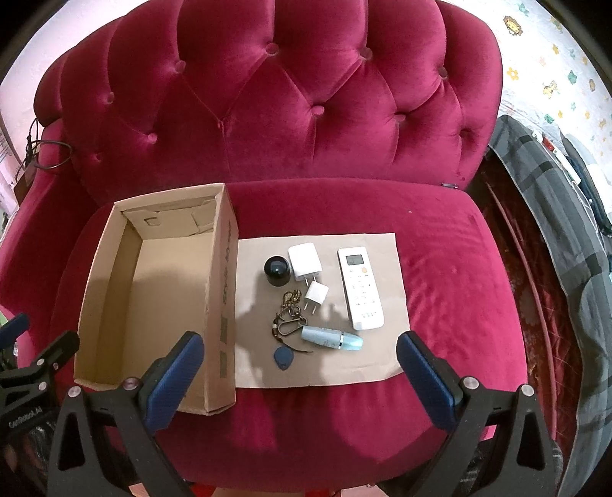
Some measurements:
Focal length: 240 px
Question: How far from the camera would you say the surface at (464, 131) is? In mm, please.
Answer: 397 mm

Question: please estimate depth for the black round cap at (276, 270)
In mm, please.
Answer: 338 mm

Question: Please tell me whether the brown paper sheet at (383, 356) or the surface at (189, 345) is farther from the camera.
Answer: The brown paper sheet at (383, 356)

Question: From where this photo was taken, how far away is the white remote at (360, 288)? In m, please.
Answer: 0.349 m

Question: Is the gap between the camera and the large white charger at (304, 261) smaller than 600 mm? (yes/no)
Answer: Yes

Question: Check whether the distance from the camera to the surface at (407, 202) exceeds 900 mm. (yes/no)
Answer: No

